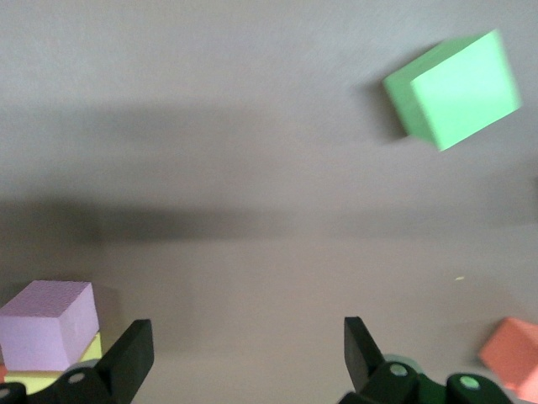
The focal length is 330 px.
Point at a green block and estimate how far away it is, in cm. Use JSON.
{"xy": [458, 88], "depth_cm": 23.5}
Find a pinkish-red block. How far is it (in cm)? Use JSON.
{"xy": [508, 353], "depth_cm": 36.2}
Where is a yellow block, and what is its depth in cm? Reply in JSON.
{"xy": [36, 380], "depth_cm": 30.4}
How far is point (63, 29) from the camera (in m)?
0.26
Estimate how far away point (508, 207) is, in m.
0.33
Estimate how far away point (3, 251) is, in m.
0.33
